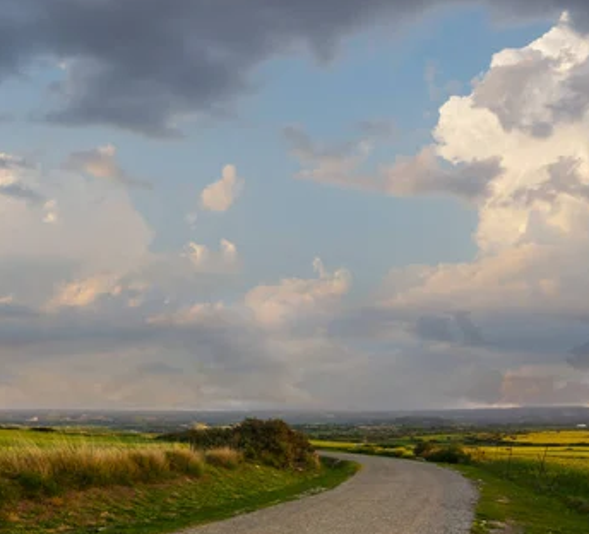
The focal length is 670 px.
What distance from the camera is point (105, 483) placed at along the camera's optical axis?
2202 cm

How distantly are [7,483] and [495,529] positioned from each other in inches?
577

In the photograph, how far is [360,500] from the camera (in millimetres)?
26497

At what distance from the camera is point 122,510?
20301 mm

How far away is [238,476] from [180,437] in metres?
20.8

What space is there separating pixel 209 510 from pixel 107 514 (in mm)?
4017

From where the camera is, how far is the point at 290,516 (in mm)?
20686

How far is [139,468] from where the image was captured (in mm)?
25076

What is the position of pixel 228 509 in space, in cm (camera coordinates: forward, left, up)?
(2264, 230, -835)

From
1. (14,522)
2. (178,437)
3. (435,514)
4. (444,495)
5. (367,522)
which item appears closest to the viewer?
(14,522)

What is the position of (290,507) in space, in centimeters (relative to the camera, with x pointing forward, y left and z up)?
(2327, 21, -842)

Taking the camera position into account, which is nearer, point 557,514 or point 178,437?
point 557,514

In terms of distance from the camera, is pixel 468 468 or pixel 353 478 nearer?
pixel 353 478

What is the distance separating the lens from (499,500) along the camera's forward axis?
3133 centimetres

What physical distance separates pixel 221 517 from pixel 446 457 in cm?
5825

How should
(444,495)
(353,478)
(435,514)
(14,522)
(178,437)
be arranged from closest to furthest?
(14,522) < (435,514) < (444,495) < (353,478) < (178,437)

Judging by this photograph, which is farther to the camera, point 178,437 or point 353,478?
point 178,437

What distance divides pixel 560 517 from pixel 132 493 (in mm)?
15978

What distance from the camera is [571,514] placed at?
1112 inches

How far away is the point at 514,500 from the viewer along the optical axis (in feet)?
106

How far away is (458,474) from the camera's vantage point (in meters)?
49.6

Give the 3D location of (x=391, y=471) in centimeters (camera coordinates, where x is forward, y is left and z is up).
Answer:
(4806, -663, -1453)

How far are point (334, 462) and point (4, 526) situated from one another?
156 ft
